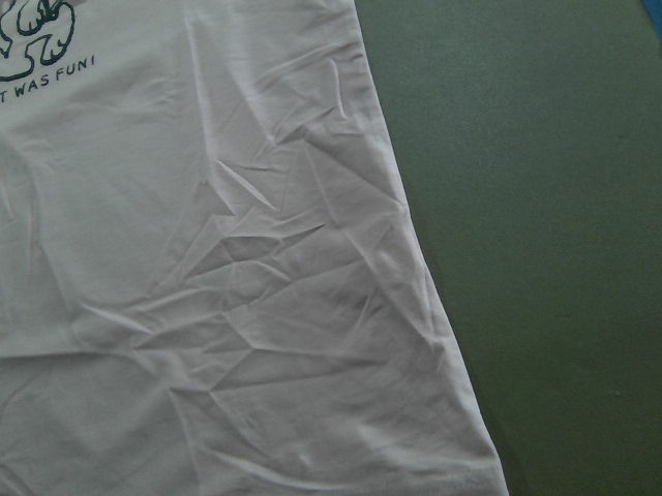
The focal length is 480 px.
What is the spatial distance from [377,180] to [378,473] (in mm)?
150

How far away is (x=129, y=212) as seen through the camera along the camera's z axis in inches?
11.74

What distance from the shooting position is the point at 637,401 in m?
0.210

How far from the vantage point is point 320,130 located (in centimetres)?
28.5

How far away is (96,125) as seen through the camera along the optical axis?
0.325 meters

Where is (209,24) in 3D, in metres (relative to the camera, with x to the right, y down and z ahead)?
(-0.085, -0.153, 0.329)

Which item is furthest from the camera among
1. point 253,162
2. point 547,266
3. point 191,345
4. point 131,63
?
point 131,63

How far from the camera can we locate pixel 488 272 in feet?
0.788

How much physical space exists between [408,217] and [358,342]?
0.071 m

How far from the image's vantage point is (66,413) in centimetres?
26.7

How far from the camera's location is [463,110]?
0.269 metres

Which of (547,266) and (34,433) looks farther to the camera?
(34,433)

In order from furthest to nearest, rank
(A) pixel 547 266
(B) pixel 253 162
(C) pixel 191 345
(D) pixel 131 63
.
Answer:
(D) pixel 131 63 → (B) pixel 253 162 → (C) pixel 191 345 → (A) pixel 547 266

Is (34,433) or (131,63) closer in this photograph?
(34,433)

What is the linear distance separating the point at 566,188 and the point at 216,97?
21.5cm

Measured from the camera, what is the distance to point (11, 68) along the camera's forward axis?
1.185ft

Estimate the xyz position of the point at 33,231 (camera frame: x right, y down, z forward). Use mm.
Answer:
(-194, -9, 310)

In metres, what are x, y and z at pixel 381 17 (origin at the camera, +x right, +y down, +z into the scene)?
(0.031, -0.144, 0.300)

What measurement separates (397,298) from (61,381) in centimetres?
19.8

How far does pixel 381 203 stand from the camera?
10.33 inches

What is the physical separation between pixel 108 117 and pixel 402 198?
0.210 meters

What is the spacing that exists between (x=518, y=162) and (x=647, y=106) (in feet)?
0.231
